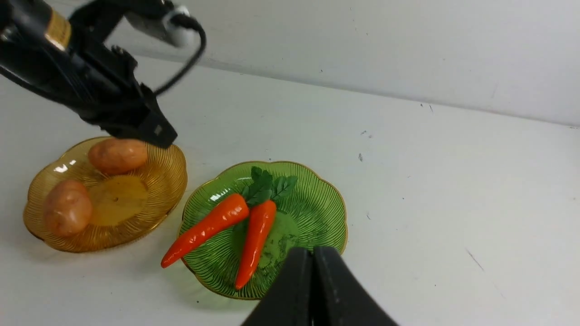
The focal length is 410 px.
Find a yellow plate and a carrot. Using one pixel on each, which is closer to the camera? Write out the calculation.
Yellow plate: at (136, 197), depth: about 69.1 cm
Carrot: at (230, 212), depth: about 60.2 cm
Compare the depths: 60.2 < 69.1
Answer: carrot
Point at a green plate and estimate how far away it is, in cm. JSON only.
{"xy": [309, 227], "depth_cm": 64.6}
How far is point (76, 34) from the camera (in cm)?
32.9
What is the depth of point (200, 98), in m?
0.88
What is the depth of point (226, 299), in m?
0.57
